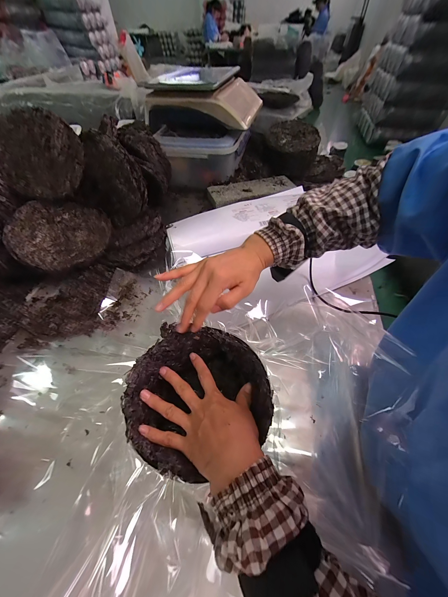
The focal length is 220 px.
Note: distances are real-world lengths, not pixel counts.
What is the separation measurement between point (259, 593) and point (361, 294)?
1.690 feet

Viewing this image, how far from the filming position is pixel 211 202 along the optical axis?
2.386 ft

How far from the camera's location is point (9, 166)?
1.660ft

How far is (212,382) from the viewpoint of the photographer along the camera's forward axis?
0.298 meters

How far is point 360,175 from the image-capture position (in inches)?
11.83

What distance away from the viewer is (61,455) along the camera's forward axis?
323 millimetres

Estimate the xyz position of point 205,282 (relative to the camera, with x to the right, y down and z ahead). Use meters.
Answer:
(-0.025, -0.021, 0.292)

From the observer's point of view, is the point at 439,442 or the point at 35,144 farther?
the point at 35,144

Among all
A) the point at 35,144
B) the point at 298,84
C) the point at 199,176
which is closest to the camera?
the point at 35,144

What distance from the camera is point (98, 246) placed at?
0.541 meters

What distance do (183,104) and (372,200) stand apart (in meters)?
0.694

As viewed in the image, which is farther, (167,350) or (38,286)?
(38,286)

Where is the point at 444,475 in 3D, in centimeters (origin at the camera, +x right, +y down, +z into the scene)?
(15.4, 12.4, 14.9)

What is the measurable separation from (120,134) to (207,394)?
2.434ft

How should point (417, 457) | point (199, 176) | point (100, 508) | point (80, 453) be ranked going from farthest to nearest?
point (199, 176), point (80, 453), point (100, 508), point (417, 457)

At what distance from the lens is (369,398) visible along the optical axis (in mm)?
309

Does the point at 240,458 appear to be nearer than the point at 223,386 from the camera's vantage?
Yes

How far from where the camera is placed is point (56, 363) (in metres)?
0.404

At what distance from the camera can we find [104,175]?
54.3 cm

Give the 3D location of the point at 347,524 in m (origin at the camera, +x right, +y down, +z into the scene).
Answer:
(0.124, 0.225, 0.214)

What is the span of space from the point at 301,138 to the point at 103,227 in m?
0.775

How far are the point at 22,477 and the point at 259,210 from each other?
2.375 feet

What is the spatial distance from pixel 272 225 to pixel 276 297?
0.196 m
